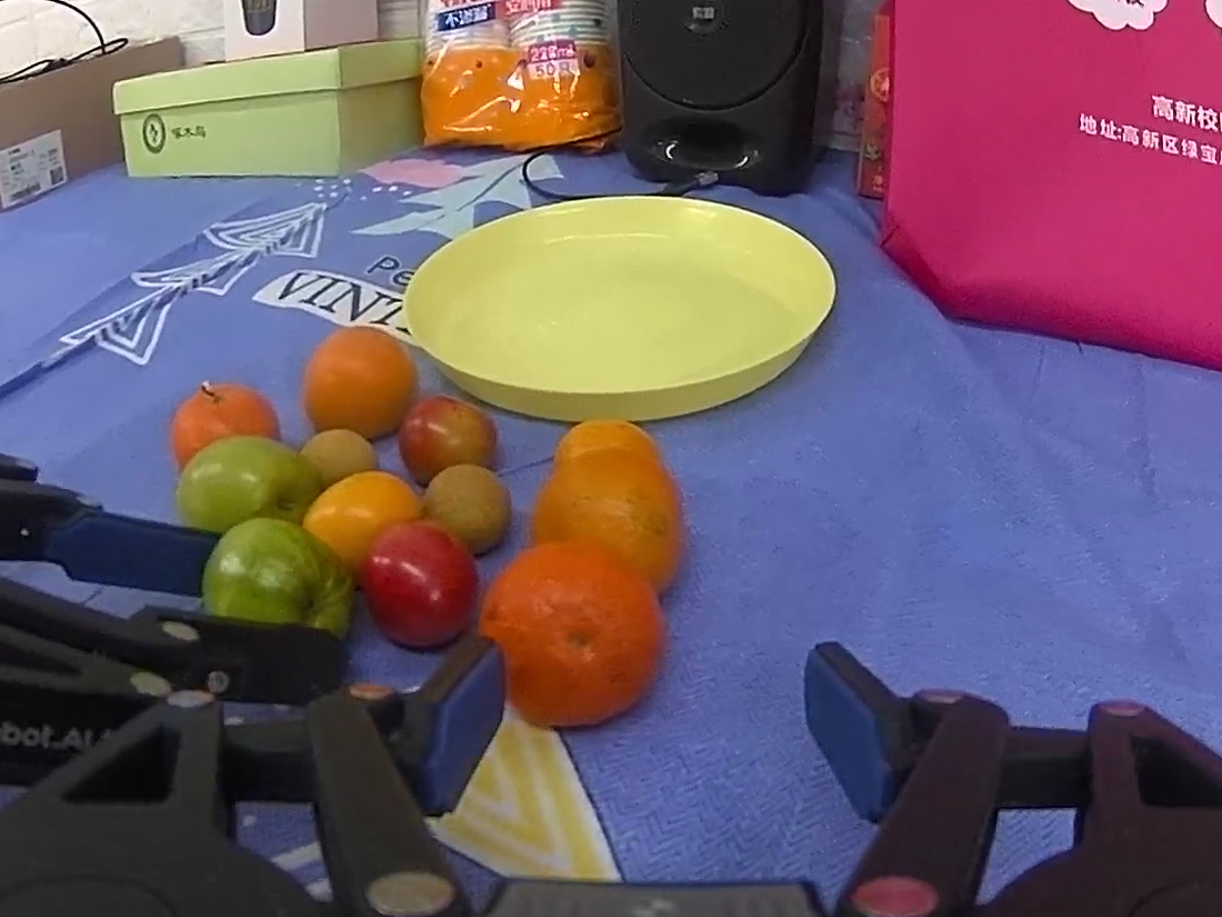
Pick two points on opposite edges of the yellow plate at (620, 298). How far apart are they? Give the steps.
True size: about 18.0 cm
Edges: (403, 316), (835, 302)
Size in the image = sqrt((835 - 403)^2 + (316 - 302)^2) = 432 px
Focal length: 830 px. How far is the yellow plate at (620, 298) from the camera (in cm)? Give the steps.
Distance from the camera = focal length * true size / size in the image = 830 * 18.0 / 432 = 34.6 cm
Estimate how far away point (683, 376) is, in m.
0.314
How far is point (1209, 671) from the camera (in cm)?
18.8
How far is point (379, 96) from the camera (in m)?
0.537
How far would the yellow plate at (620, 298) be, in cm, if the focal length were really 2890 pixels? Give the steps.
Distance from the camera = focal length * true size / size in the image = 2890 * 18.0 / 432 = 120.4 cm
